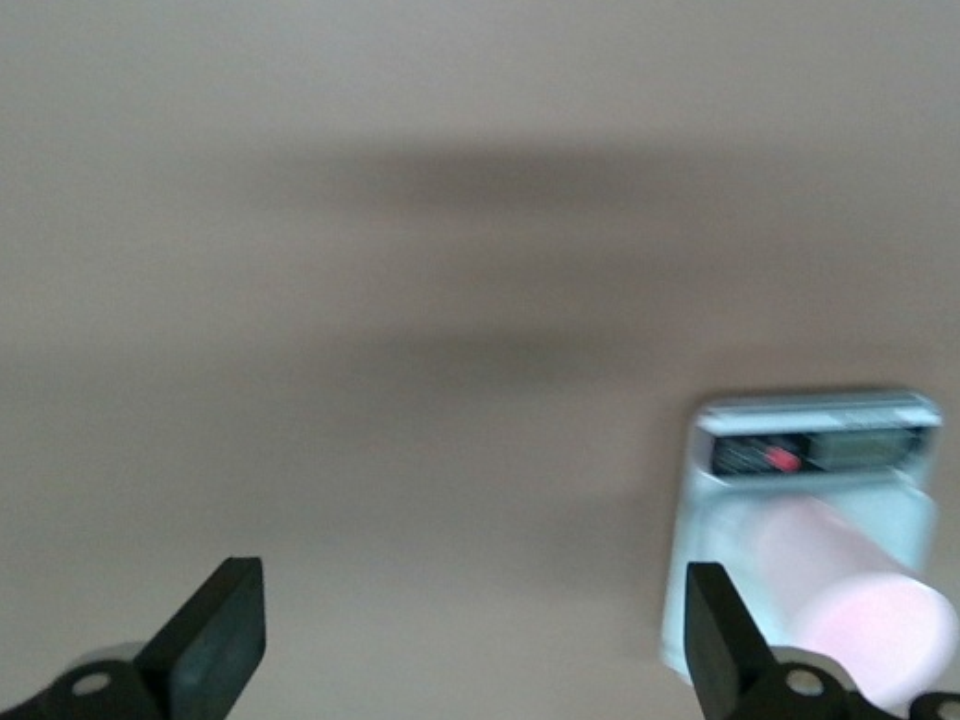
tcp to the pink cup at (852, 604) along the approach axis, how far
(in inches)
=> 6.0 inches
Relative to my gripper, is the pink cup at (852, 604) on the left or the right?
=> right
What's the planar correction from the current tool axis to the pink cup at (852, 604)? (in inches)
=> right 6.3 inches, down 3.4 inches
